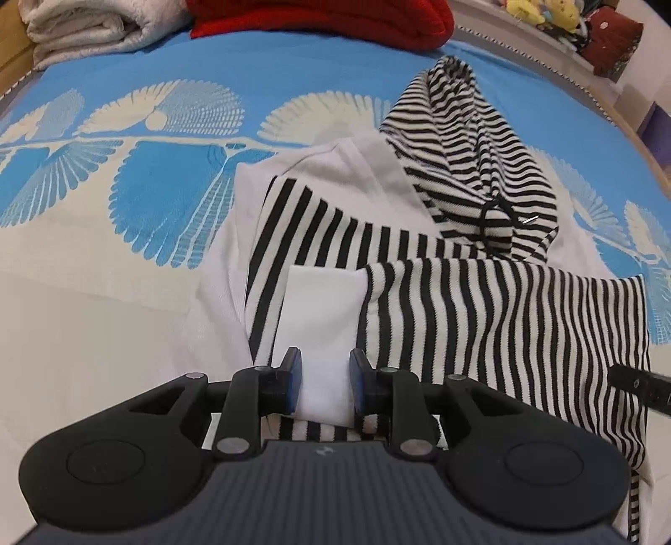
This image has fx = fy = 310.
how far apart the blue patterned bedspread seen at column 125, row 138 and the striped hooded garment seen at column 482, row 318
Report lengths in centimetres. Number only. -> 43.2
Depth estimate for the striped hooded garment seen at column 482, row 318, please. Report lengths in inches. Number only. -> 8.3
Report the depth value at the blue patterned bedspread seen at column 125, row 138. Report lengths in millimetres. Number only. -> 300
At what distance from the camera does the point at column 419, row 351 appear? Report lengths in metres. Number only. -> 0.200
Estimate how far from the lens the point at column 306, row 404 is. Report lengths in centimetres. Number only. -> 16.5
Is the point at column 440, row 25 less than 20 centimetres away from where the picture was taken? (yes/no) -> no
